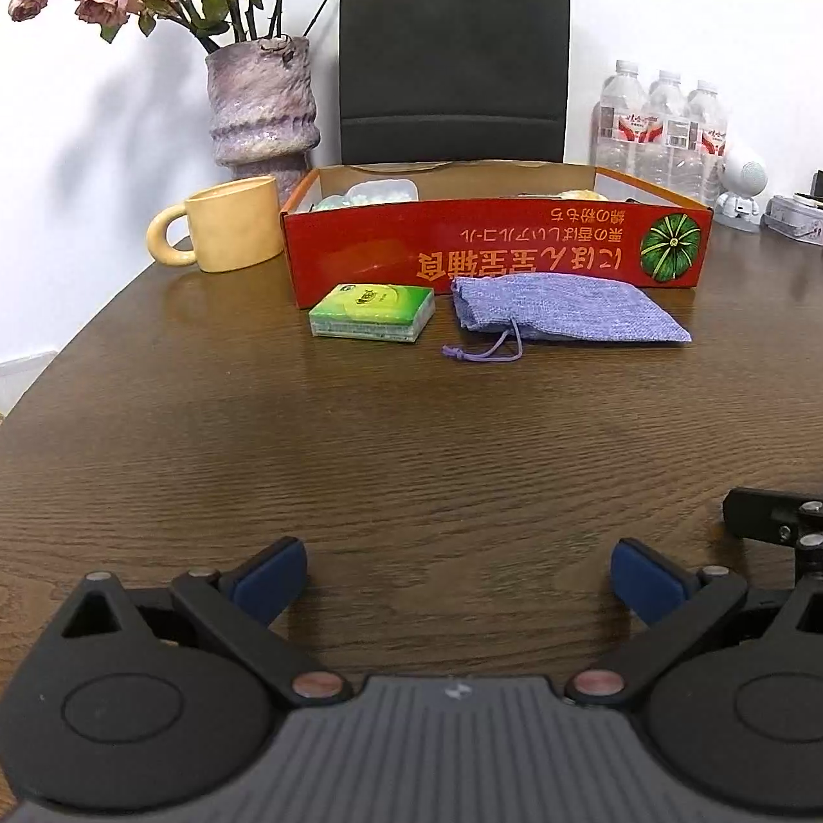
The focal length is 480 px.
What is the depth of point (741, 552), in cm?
15.4
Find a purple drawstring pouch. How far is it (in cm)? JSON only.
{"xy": [562, 308], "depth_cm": 28.5}
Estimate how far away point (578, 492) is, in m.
0.182
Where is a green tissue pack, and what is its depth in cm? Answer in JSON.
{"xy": [373, 313], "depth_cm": 26.5}
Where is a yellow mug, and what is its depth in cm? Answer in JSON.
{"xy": [225, 225], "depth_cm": 36.8}
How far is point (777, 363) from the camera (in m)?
0.268
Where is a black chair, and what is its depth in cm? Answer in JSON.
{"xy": [453, 77], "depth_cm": 41.5}
